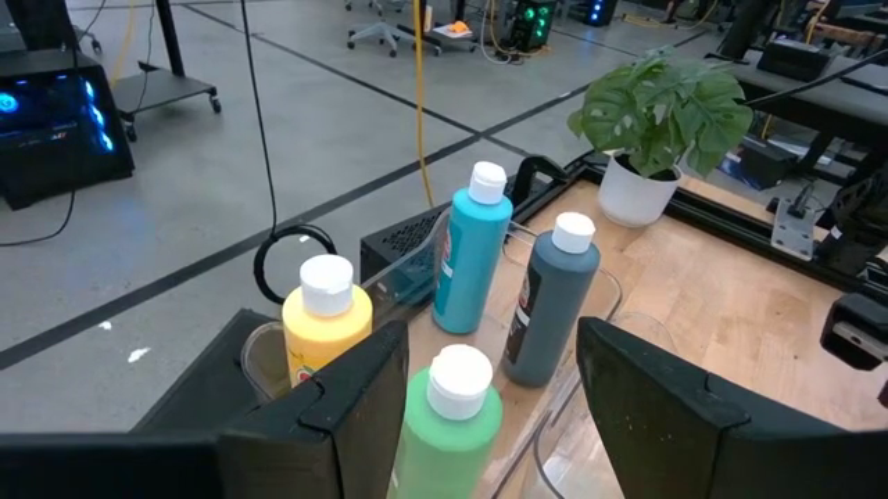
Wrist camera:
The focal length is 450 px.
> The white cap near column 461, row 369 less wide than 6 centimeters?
yes
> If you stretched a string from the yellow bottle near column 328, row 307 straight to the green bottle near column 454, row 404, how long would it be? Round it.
It comes to 8 centimeters.
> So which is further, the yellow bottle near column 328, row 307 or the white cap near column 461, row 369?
I'd go with the yellow bottle.
